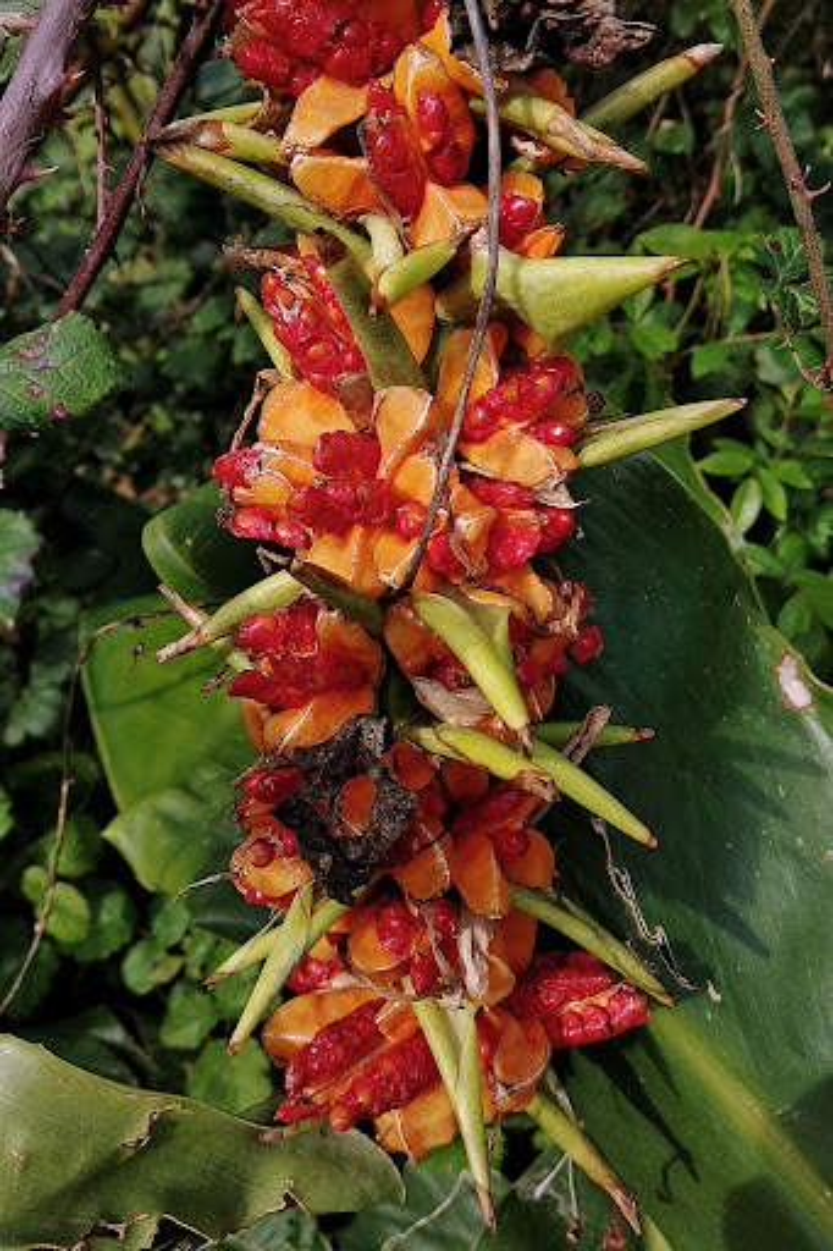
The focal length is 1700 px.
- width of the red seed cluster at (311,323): 0.5 in
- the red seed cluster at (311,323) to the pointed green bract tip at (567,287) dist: 2.0 in
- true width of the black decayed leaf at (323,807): 0.9 in
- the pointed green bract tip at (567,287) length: 1.4 in
